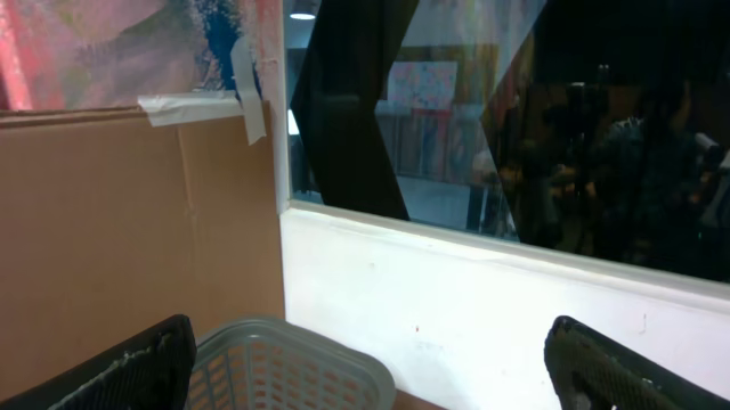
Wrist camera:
(1) Point (483, 369) vs point (653, 388): is the first one farther from the camera? Answer yes or no.
Solution: yes
(2) Work out which of point (325, 322) and point (631, 189) is closer to the camera.
Solution: point (631, 189)
(3) Distance of point (570, 186) from the lens? Measure in mm.
Solution: around 596 millimetres
(4) How far is point (362, 30) from me, looking through this camera? Measure in mm.
Solution: around 688 millimetres
